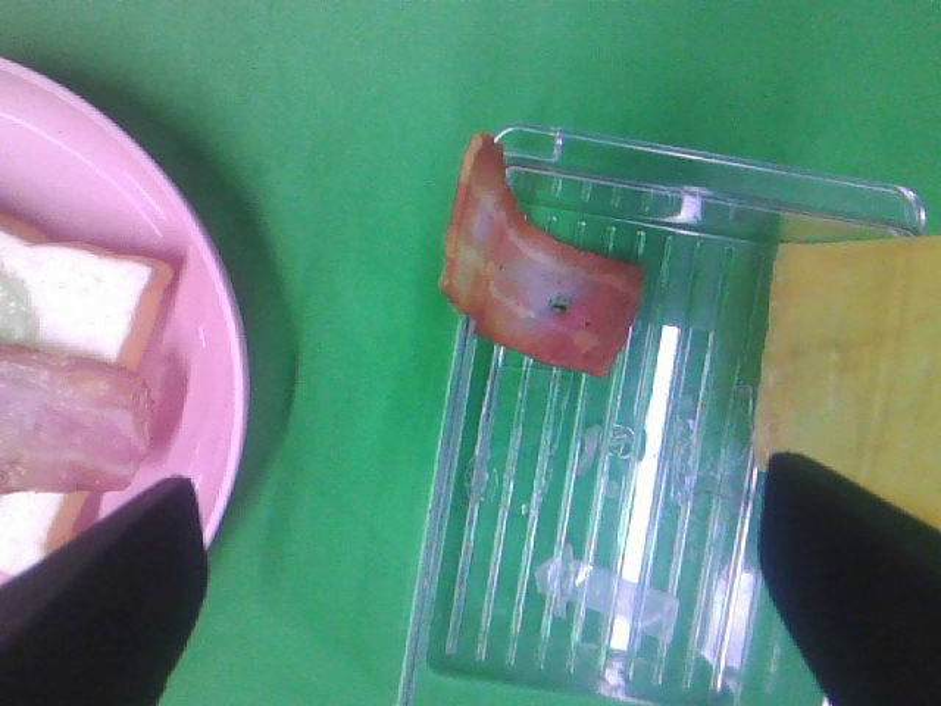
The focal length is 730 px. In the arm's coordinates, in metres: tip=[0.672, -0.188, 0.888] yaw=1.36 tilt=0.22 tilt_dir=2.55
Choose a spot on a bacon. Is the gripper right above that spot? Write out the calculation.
Bacon: pixel (74, 412)
Spot straight below the gripper: (428, 347)
Error right in the picture ≈ -0.111 m
Error up in the picture ≈ -0.015 m
Picture right, in the arm's axes = (cos(yaw), sin(yaw)) = (cos(1.36), sin(1.36)) = (0.209, 0.978)
Picture up, in the arm's axes = (-sin(yaw), cos(yaw)) = (-0.978, 0.209)
Move = error right × picture right + error up × picture up = -0.111 × (0.209, 0.978) + (-0.015) × (-0.978, 0.209) = (-0.009, -0.112) m
New position = tip + move = (0.672, -0.188) + (-0.009, -0.112) = (0.663, -0.300) m
Length of the move = √((-0.009)² + (-0.112)²) = 0.112 m
Lined up (within 0.02 m)? 0.112 ≥ 0.02, so no
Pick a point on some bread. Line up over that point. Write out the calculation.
Bread: pixel (96, 297)
Spot straight below the gripper: (428, 347)
Error right in the picture ≈ -0.105 m
Error up in the picture ≈ 0.019 m
Picture right, in the arm's axes = (cos(yaw), sin(yaw)) = (cos(1.36), sin(1.36)) = (0.209, 0.978)
Picture up, in the arm's axes = (-sin(yaw), cos(yaw)) = (-0.978, 0.209)
Move = error right × picture right + error up × picture up = -0.105 × (0.209, 0.978) + 0.019 × (-0.978, 0.209) = (-0.041, -0.099) m
New position = tip + move = (0.672, -0.188) + (-0.041, -0.099) = (0.631, -0.287) m
Length of the move = √((-0.041)² + (-0.099)²) = 0.107 m
Lined up to begin with (within 0.02 m)? 0.107 ≥ 0.02, so no
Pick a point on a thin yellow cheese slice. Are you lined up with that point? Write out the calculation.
Thin yellow cheese slice: pixel (850, 364)
Spot straight below the gripper: (428, 347)
Error right in the picture ≈ 0.129 m
Error up in the picture ≈ 0.002 m
Picture right, in the arm's axes = (cos(yaw), sin(yaw)) = (cos(1.36), sin(1.36)) = (0.209, 0.978)
Picture up, in the arm's axes = (-sin(yaw), cos(yaw)) = (-0.978, 0.209)
Move = error right × picture right + error up × picture up = 0.129 × (0.209, 0.978) + 0.002 × (-0.978, 0.209) = (0.025, 0.127) m
New position = tip + move = (0.672, -0.188) + (0.025, 0.127) = (0.697, -0.061) m
Length of the move = √(0.025² + 0.127²) = 0.129 m
Lined up (within 0.02 m)? 0.129 ≥ 0.02, so no
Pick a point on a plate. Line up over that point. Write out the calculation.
Plate: pixel (77, 177)
Spot straight below the gripper: (428, 347)
Error right in the picture ≈ -0.116 m
Error up in the picture ≈ 0.057 m
Picture right, in the arm's axes = (cos(yaw), sin(yaw)) = (cos(1.36), sin(1.36)) = (0.209, 0.978)
Picture up, in the arm's axes = (-sin(yaw), cos(yaw)) = (-0.978, 0.209)
Move = error right × picture right + error up × picture up = -0.116 × (0.209, 0.978) + 0.057 × (-0.978, 0.209) = (-0.080, -0.102) m
New position = tip + move = (0.672, -0.188) + (-0.080, -0.102) = (0.592, -0.290) m
Length of the move = √((-0.080)² + (-0.102)²) = 0.130 m
Lined up to begin with (within 0.02 m)? 0.130 ≥ 0.02, so no
